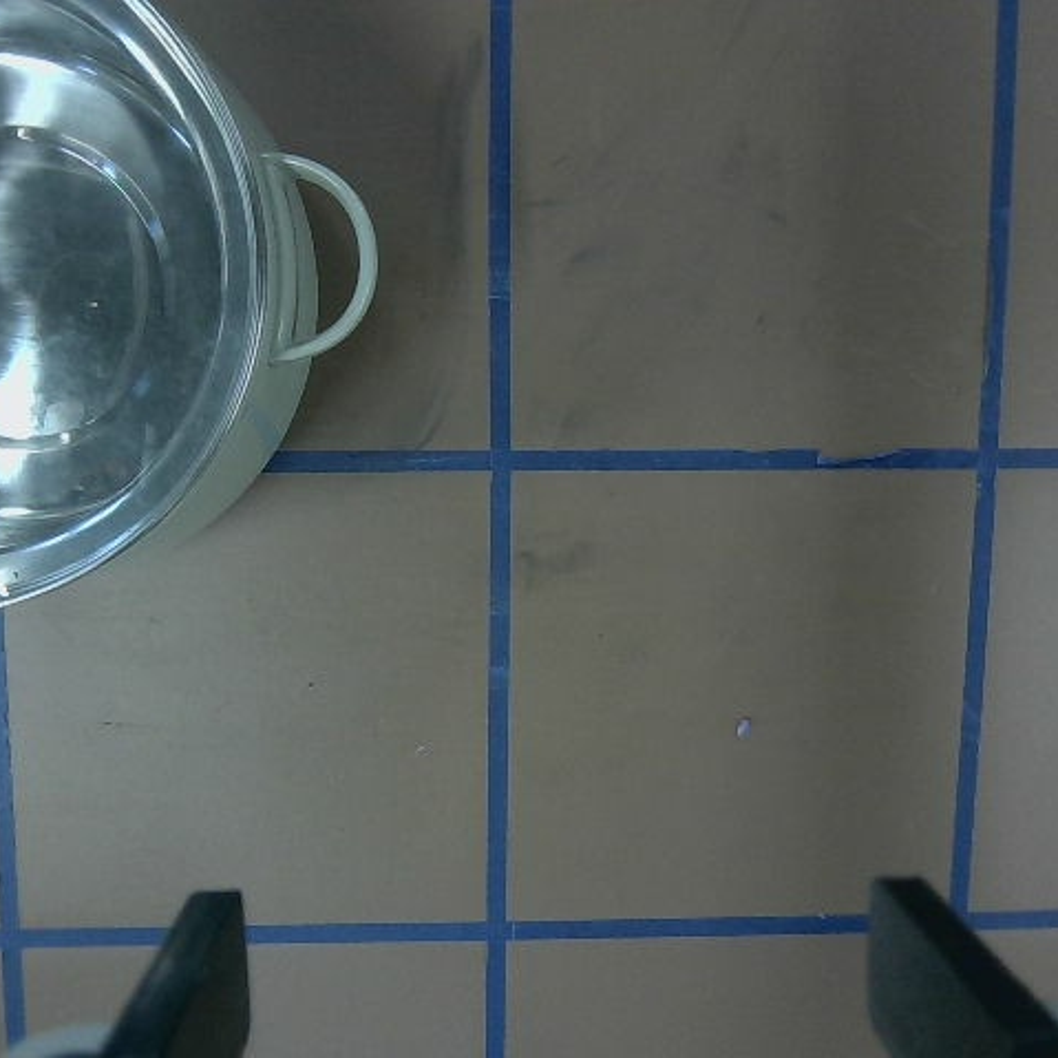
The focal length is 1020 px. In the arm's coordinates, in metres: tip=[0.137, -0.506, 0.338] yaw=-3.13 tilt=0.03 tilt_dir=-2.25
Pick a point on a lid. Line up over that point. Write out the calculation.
Lid: at (14, 250)
Spot straight below the gripper: (485, 601)
Offset right in the picture ≈ -0.174 m
Offset up in the picture ≈ 0.149 m
Picture right, in the arm's axes = (cos(yaw), sin(yaw)) = (cos(-3.13), sin(-3.13)) = (-1.000, -0.012)
Picture up, in the arm's axes = (-sin(yaw), cos(yaw)) = (0.012, -1.000)
Move = offset right × picture right + offset up × picture up = -0.174 × (-1.000, -0.012) + 0.149 × (0.012, -1.000) = (0.176, -0.147) m
Target = tip + move = (0.137, -0.506) + (0.176, -0.147) = (0.313, -0.653) m
Distance to move = √(0.176² + (-0.147)²) = 0.229 m
Lined up before the move (within 0.02 m)? 0.229 ≥ 0.02, so no
